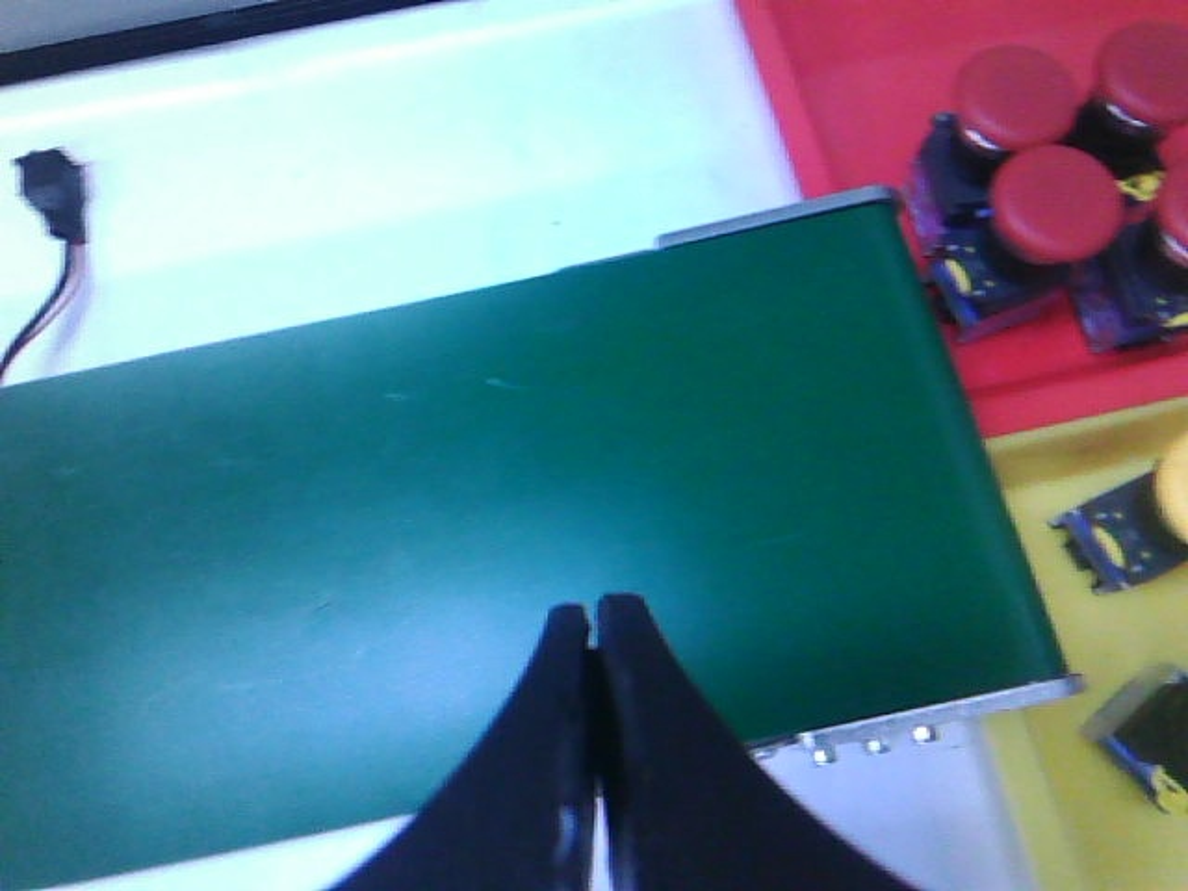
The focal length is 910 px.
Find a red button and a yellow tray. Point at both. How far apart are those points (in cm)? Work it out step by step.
Red button: at (1053, 195), depth ≈ 27.6 cm
Yellow tray: at (1096, 836), depth ≈ 29.4 cm
Offset across the image ≈ 20.1 cm
Depth offset = 29.4 − 27.6 = 1.8 cm
Total distance = √(offset across the image² + depth offset²) = √(20.1² + 1.8²) = 20.2 cm
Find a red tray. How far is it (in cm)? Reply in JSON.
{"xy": [856, 73], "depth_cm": 38.4}
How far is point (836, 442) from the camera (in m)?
0.266
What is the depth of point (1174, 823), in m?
0.294
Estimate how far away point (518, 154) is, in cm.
38.2
